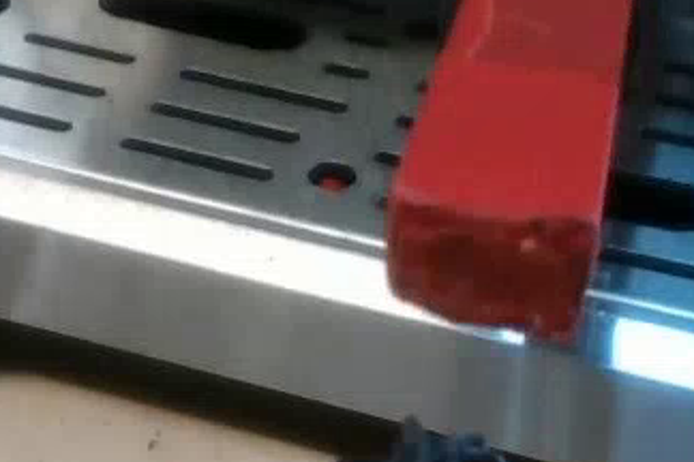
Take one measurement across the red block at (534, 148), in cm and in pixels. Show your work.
Actual size ≈ 2.2 cm
Edge pixels: (415, 128), (611, 161)
Apparent size = √((611 − 415)² + (161 − 128)²) = 199 px
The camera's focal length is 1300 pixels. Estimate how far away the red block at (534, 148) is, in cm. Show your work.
Distance from the camera = focal length × actual size / apparent size = 1300 × 2.2 / 199 = 14.4 cm
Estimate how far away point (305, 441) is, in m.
0.304
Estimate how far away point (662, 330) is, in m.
0.257
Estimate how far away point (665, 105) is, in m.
0.314
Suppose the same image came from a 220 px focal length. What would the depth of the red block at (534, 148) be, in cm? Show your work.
Distance from the camera = focal length × actual size / apparent size = 220 × 2.2 / 199 = 2.4 cm
